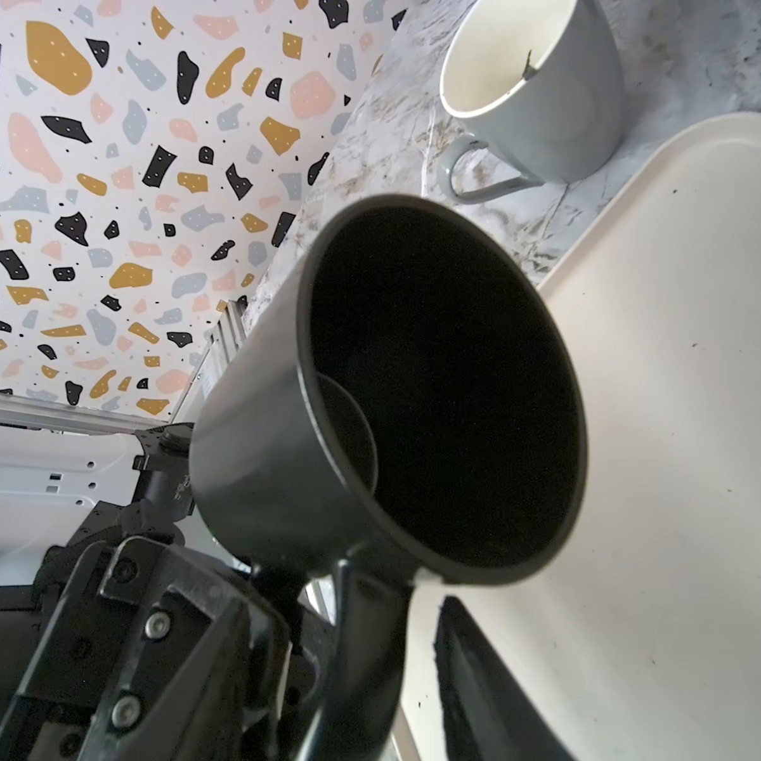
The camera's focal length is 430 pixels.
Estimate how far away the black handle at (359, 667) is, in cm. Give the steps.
True size ≈ 1.4 cm
Opposite edges: (329, 661), (402, 676)
Size in pixels = √((402 − 329)² + (676 − 661)²) = 75 px
Distance from the camera = focal length × true size ÷ size in pixels = 430 × 1.4 ÷ 75 = 8.0 cm
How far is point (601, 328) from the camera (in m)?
0.252
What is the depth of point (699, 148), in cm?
23.2
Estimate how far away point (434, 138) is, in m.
0.412
